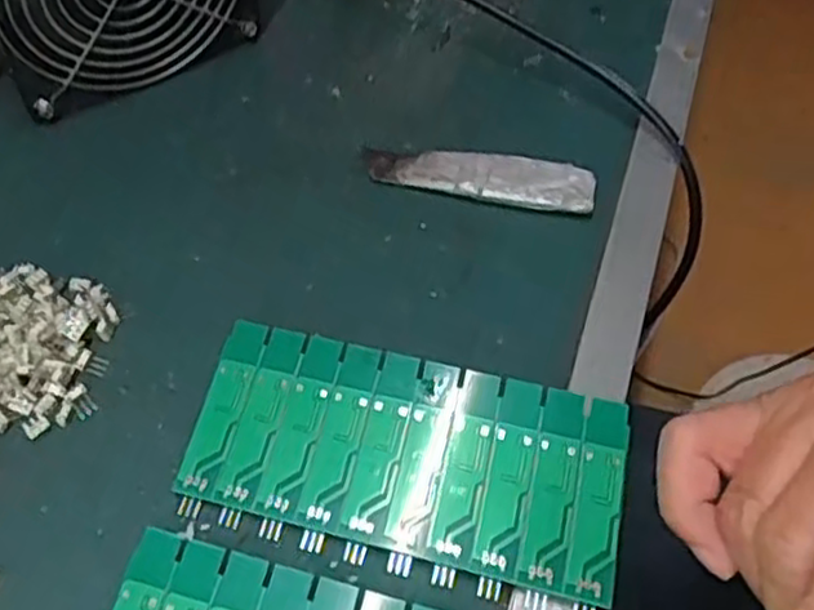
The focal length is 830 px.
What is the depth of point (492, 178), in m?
0.349
